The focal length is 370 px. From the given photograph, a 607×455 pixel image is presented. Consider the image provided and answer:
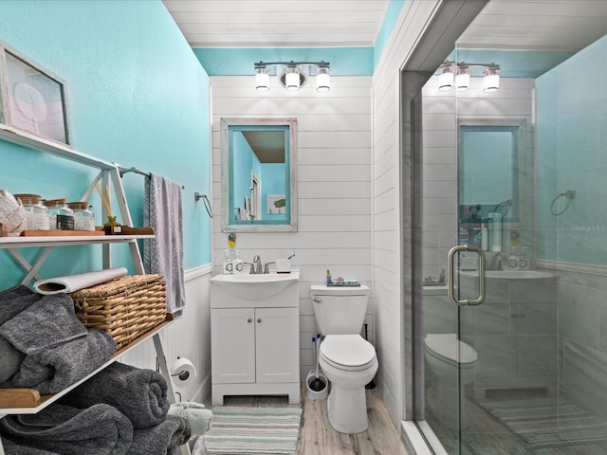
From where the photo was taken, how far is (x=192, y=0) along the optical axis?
96.0 inches

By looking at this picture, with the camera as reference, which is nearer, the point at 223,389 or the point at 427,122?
the point at 427,122

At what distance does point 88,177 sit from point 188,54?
55.9 inches

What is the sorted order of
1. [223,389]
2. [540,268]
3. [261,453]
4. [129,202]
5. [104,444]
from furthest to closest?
[223,389] → [261,453] → [129,202] → [540,268] → [104,444]

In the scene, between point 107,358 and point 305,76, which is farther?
point 305,76

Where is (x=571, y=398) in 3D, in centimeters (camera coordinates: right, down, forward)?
(73, 47, 101)

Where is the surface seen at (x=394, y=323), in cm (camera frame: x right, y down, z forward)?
(55, 59, 227)

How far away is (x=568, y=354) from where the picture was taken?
102 centimetres

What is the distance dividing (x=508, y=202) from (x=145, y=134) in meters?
1.53

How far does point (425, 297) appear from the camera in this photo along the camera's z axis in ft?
6.61

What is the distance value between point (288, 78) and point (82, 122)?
1.85m

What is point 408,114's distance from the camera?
212cm

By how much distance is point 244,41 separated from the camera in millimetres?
2889

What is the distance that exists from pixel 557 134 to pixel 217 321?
2.17 meters

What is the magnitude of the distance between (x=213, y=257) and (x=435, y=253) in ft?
5.68

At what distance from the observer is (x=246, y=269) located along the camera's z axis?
9.52ft

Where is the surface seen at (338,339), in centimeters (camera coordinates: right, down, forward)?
(23, 74, 245)

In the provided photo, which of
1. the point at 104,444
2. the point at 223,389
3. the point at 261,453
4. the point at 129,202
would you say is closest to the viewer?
the point at 104,444

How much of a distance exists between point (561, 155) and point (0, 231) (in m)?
1.31

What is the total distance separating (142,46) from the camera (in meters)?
1.69

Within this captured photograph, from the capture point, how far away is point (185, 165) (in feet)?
7.50

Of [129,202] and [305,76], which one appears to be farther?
[305,76]

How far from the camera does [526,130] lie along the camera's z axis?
114cm
